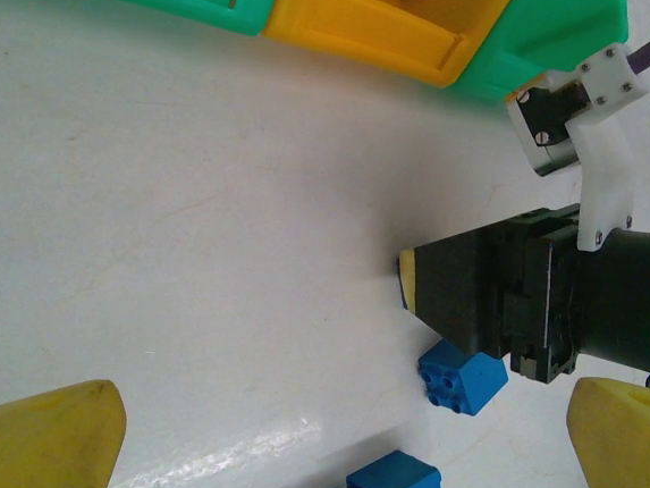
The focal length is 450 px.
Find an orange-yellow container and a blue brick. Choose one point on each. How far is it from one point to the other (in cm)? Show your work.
Orange-yellow container: at (413, 20), depth ≈ 21.7 cm
Blue brick: at (462, 381), depth ≈ 25.0 cm
Offset in the image plane ≈ 19.0 cm
Depth offset = 25.0 − 21.7 = 3.3 cm
Total distance = √(offset in the image plane² + depth offset²) = √(19.0² + 3.3²) = 19.3 cm
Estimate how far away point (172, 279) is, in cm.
19.0
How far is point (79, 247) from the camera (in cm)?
17.0
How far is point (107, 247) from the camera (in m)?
0.175
